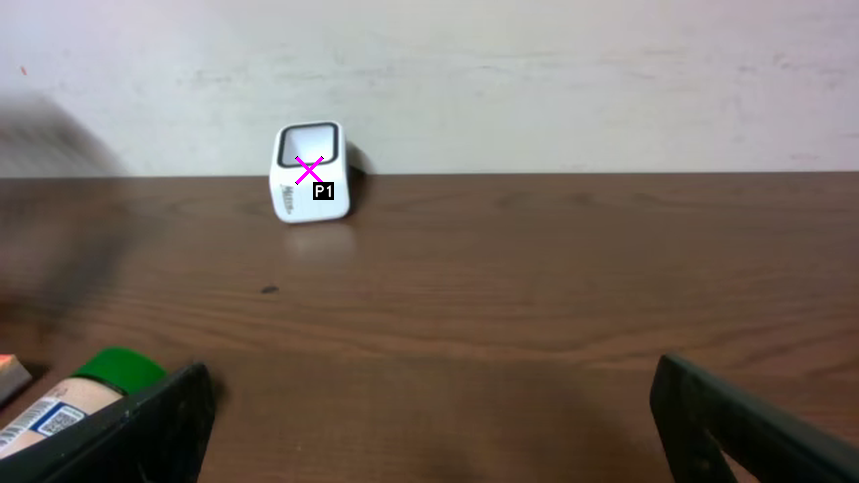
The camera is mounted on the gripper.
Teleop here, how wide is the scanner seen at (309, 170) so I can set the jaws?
0.091 m.
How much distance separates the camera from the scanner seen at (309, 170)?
0.491 m.
